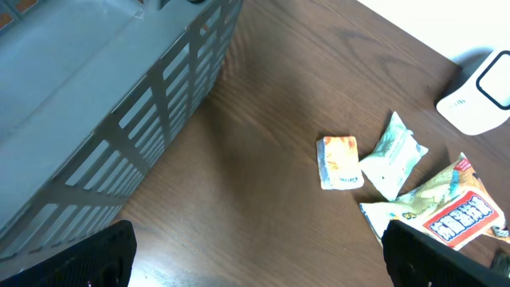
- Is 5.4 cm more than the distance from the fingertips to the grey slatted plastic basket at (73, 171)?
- no
